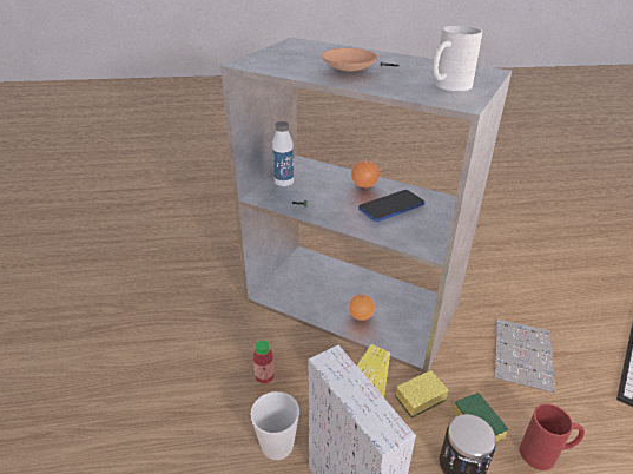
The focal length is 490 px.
the mug near (545,443) distance from the sponge near (421,393)	24.9 centimetres
pixel (433,357) distance from the jar near (467,451)	29.8 centimetres
pixel (443,426) distance from pixel (323,219)	50.1 centimetres
